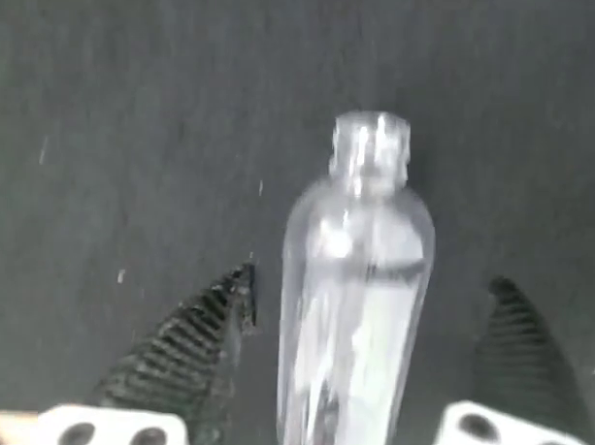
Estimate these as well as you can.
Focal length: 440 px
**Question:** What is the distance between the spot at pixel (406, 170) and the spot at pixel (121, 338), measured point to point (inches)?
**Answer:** Estimated: 4.8 inches.

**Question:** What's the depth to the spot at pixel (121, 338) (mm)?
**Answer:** Its depth is about 168 millimetres.

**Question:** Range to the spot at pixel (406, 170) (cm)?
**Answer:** Maybe 13.6 centimetres.

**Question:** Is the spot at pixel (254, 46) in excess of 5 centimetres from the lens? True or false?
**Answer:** True

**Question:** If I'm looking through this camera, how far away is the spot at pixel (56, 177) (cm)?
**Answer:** Approximately 14.0 centimetres.

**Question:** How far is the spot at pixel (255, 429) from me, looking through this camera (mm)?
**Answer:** That's 187 millimetres.

